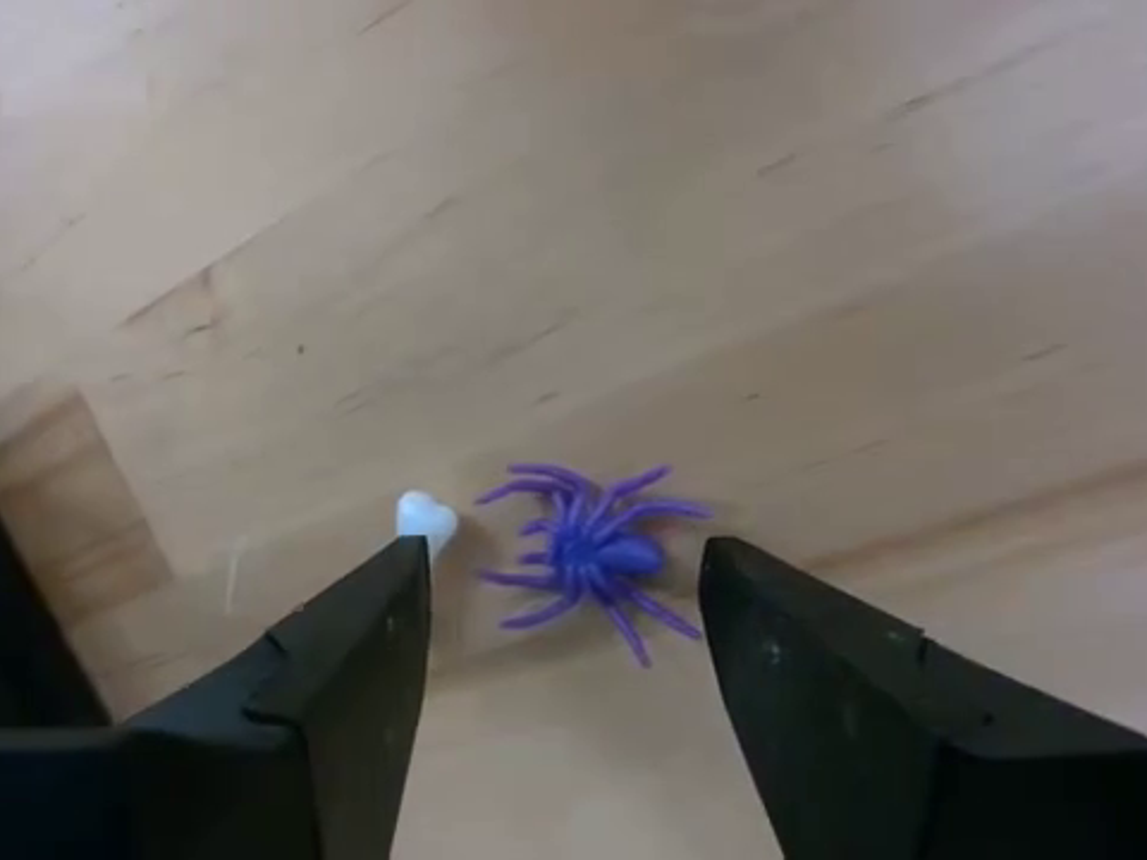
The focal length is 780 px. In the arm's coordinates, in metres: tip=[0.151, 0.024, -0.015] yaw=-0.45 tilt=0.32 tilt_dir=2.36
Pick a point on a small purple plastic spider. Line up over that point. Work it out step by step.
Small purple plastic spider: pixel (589, 548)
Where the gripper would land: (576, 565)
Gap right in the picture ≈ 0.002 m
Gap up in the picture ≈ 0.002 m
Picture right, in the arm's axes = (cos(yaw), sin(yaw)) = (cos(-0.45), sin(-0.45)) = (0.900, -0.435)
Picture up, in the arm's axes = (-sin(yaw), cos(yaw)) = (0.435, 0.900)
Move = gap right × picture right + gap up × picture up = 0.002 × (0.900, -0.435) + 0.002 × (0.435, 0.900) = (0.003, 0.001) m
Target = tip + move = (0.151, 0.024) + (0.003, 0.001) = (0.154, 0.025) m
Length of the move = √(0.003² + 0.001²) = 0.003 m
Lined up before moving (within 0.02 m)? 0.003 < 0.02, so yes
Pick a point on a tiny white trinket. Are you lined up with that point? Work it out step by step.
Tiny white trinket: pixel (426, 512)
Where the gripper would land: (576, 565)
Gap right in the picture ≈ -0.023 m
Gap up in the picture ≈ 0.006 m
Picture right, in the arm's axes = (cos(yaw), sin(yaw)) = (cos(-0.45), sin(-0.45)) = (0.900, -0.435)
Picture up, in the arm's axes = (-sin(yaw), cos(yaw)) = (0.435, 0.900)
Move = gap right × picture right + gap up × picture up = -0.023 × (0.900, -0.435) + 0.006 × (0.435, 0.900) = (-0.018, 0.015) m
Target = tip + move = (0.151, 0.024) + (-0.018, 0.015) = (0.133, 0.039) m
Length of the move = √((-0.018)² + 0.015²) = 0.023 m
Lined up (within 0.02 m)? 0.023 ≥ 0.02, so no
